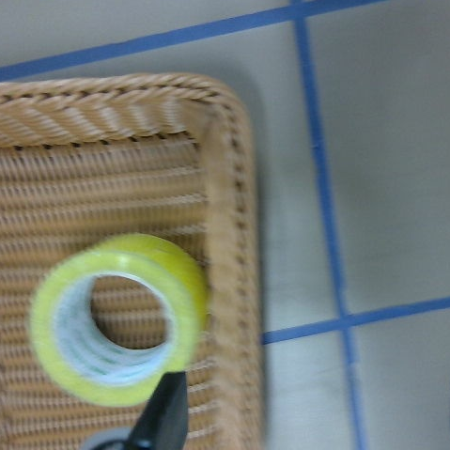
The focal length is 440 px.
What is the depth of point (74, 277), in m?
0.279
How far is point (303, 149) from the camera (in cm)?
32.9
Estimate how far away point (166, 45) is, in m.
0.313
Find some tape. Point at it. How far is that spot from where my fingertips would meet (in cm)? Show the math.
Where the fingertips would meet: pixel (316, 382), depth ≈ 16.0 cm
Tape: pixel (105, 374), depth ≈ 30.6 cm
Forward = object depth - fingertip depth = 30.6 - 16.0 = 14.6 cm
Right of the fingertips ≈ -13.7 cm
Down from the fingertips ≈ 4.7 cm
Distance = √(forward² + right² + down²) = √(14.6² + (-13.7)² + 4.7²) = 20.6 cm
